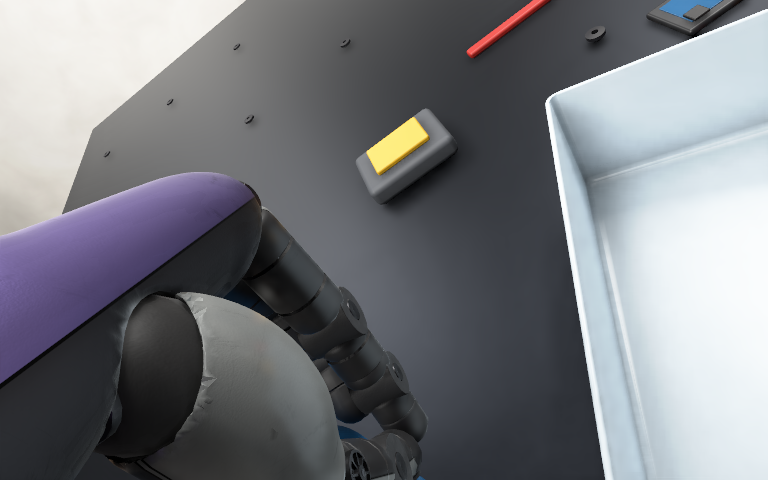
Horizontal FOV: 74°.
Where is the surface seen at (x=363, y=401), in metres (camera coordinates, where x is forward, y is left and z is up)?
(0.265, 0.011, -0.084)

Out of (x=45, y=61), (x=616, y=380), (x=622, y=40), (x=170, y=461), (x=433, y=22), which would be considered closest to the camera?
(x=170, y=461)

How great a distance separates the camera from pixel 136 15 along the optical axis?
3085 millimetres

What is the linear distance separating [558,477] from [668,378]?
100 mm

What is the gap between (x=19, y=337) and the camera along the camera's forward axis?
0.09 metres

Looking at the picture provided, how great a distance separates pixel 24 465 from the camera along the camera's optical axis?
0.275 ft

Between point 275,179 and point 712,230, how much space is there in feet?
2.01

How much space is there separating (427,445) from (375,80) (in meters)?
0.60

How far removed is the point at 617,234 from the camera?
1.406ft

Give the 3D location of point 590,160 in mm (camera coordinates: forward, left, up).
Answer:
(459, -185, 71)

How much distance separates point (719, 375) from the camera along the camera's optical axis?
33.0cm

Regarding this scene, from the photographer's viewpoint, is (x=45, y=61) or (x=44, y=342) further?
(x=45, y=61)

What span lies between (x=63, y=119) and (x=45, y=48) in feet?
1.49

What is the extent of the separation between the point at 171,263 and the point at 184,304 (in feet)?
0.04

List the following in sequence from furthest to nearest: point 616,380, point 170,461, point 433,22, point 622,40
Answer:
point 433,22 → point 622,40 → point 616,380 → point 170,461

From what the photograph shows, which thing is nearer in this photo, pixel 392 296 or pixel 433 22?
pixel 392 296

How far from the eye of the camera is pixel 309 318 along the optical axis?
238mm

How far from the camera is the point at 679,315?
364mm

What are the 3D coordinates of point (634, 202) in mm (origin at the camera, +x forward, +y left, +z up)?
(438, -214, 32)

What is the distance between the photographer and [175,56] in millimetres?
3281

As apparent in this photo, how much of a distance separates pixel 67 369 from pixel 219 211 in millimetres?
84

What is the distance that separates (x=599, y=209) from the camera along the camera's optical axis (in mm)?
453

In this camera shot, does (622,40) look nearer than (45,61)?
Yes
